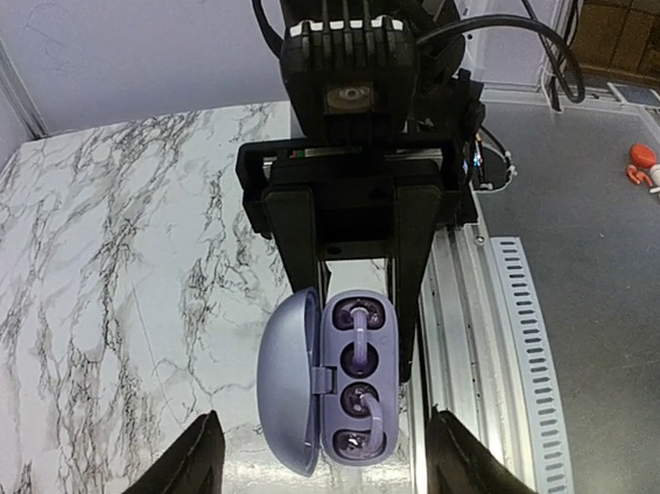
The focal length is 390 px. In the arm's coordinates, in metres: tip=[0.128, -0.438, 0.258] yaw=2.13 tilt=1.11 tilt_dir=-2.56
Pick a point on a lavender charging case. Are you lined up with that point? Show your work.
Lavender charging case: pixel (304, 369)
Spot straight below the gripper: (331, 449)
Error right in the picture: about -0.007 m
Error up in the picture: about 0.021 m
Picture right, in the arm's axes = (cos(yaw), sin(yaw)) = (cos(2.13), sin(2.13)) = (-0.531, 0.848)
Picture up, in the arm's axes = (-sin(yaw), cos(yaw)) = (-0.848, -0.531)
Move = error right * picture right + error up * picture up = -0.007 * (-0.531, 0.848) + 0.021 * (-0.848, -0.531) = (-0.014, -0.017) m
Target = tip + move = (0.128, -0.438) + (-0.014, -0.017) = (0.114, -0.455) m
Distance to move = sqrt((-0.014)^2 + (-0.017)^2) = 0.022 m
Lined up (within 0.02 m)? 0.022 >= 0.02, so no
